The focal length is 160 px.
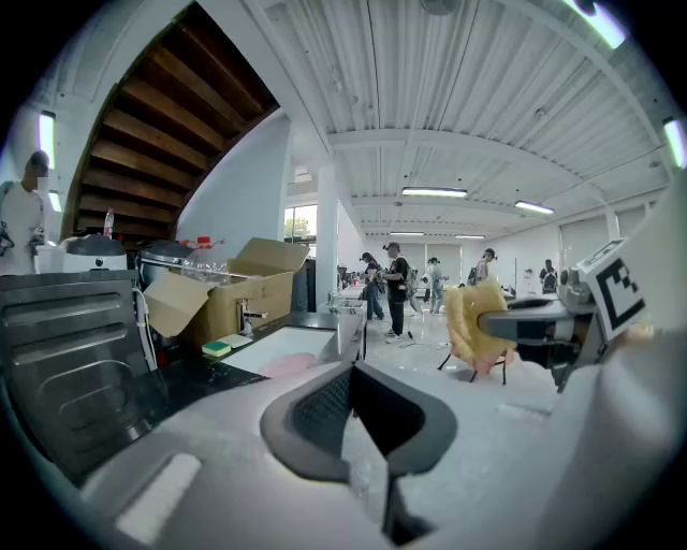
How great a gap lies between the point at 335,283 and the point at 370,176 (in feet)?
6.574

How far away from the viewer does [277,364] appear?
2.107 ft

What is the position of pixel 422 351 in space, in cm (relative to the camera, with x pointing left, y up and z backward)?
(-109.0, -106.1, -211.7)

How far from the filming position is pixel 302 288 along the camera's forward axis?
1754mm

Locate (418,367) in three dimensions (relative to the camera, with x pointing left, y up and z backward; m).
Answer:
(-0.866, -1.091, -1.748)

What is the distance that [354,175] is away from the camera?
258.2 cm

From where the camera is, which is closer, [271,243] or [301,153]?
[271,243]

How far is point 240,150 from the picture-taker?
1.279 meters

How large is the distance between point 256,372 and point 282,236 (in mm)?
1056

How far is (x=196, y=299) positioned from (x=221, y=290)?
10.1 centimetres

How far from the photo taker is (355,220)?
3.759m

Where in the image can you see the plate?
[287,363]

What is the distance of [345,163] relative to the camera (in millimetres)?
2234

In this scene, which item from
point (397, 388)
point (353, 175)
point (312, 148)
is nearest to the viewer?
point (397, 388)

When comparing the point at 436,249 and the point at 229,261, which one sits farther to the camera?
the point at 436,249

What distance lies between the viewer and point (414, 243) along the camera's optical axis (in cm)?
383.1

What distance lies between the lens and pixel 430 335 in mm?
2612

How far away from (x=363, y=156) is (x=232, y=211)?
74.68 inches
